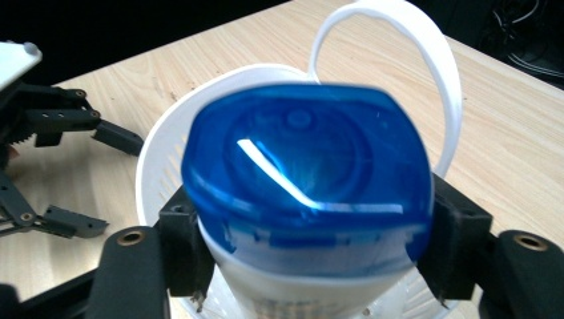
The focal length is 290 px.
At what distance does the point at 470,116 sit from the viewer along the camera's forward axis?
0.283 m

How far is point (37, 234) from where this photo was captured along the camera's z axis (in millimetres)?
233

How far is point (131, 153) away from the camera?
275 millimetres

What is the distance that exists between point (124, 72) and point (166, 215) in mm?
368

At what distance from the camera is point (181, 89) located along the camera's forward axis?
338mm

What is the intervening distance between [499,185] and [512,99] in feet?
0.391

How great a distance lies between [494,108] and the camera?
0.944 feet

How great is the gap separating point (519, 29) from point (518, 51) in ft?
0.522

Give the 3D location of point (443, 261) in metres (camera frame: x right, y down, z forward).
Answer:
(0.041, 0.026, 0.072)

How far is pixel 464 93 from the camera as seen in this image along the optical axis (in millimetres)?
304

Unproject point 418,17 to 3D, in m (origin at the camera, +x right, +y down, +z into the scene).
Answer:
(0.047, -0.048, 0.098)

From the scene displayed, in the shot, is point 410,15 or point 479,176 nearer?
point 410,15

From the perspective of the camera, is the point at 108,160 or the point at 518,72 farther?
the point at 518,72

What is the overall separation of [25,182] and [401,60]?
0.414 meters

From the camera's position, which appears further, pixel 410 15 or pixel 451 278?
pixel 410 15

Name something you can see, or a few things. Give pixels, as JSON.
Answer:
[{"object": "blue cap", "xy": [306, 180]}]

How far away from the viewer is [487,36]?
1146 mm

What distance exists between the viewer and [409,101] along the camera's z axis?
30.1cm
